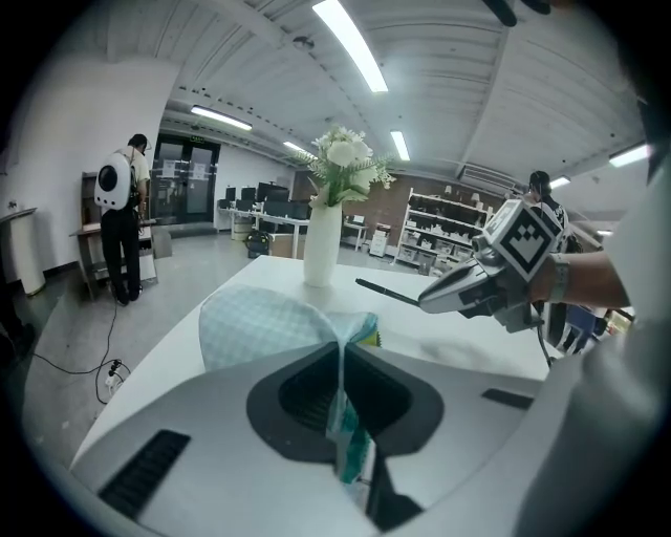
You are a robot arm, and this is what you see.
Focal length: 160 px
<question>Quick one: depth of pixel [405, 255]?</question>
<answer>3.9 m</answer>
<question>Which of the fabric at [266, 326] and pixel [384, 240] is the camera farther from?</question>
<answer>pixel [384, 240]</answer>
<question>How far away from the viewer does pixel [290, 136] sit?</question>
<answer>3.3 m</answer>
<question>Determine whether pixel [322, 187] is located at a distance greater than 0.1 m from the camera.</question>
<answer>yes</answer>
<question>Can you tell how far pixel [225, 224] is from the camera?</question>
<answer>4.0 m</answer>
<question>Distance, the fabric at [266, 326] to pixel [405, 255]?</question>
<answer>4.2 m</answer>
